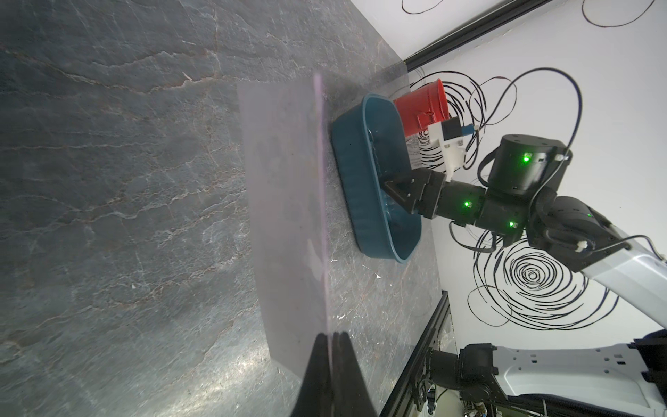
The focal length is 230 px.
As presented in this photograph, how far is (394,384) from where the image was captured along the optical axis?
425 millimetres

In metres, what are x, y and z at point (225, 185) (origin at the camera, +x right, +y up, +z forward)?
(-0.096, 0.022, 0.213)

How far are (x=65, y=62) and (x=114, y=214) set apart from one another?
3.52 inches

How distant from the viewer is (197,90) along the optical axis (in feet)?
0.665

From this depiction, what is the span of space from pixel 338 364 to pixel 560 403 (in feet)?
3.147

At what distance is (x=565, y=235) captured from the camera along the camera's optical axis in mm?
277

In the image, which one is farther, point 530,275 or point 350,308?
point 530,275

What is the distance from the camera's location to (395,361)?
1.427ft

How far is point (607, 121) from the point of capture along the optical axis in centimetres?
55.0

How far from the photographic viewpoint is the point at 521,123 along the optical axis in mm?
643

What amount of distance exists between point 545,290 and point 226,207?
84.7 centimetres

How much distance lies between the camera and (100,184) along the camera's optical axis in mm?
146

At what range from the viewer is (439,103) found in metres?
0.501

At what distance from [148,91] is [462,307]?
919mm

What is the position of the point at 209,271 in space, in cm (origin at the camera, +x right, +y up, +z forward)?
(-10.0, -4.7, 19.2)

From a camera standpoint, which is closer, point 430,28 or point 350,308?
point 350,308
